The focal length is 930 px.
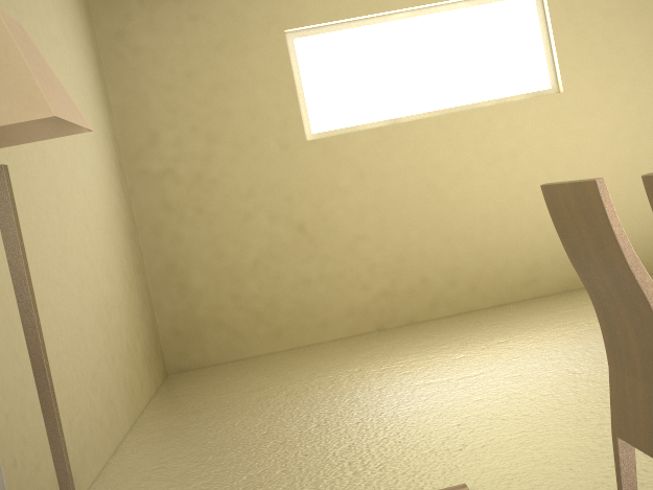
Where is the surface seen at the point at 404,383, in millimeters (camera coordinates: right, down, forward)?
(431, 763, 5073)

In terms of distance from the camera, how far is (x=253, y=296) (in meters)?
7.06

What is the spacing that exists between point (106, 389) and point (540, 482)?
2640 millimetres

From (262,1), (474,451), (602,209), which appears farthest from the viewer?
(262,1)

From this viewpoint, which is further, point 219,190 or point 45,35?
point 219,190

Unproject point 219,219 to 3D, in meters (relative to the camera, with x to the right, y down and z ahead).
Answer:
(-0.80, -0.19, 7.02)

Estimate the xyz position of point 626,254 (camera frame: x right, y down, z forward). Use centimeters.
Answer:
(61, 2, 184)

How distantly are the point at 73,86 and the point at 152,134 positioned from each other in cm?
129

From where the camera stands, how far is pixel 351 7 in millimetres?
6998

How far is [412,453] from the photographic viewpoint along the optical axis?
3745 mm

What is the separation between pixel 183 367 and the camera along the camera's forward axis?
23.2 feet

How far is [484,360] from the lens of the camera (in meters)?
5.25

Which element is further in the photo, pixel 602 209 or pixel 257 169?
pixel 257 169

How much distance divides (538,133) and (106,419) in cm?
400

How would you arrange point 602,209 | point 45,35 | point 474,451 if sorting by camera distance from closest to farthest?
point 602,209
point 474,451
point 45,35

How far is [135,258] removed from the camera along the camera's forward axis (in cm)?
666

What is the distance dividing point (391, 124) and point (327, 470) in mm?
3883

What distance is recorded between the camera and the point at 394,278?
7.10m

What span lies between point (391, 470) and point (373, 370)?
6.73ft

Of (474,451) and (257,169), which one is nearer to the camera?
(474,451)

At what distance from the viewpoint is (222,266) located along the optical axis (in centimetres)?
704

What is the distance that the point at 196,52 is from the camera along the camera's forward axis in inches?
274

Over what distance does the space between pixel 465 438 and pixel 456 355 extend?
5.81 feet
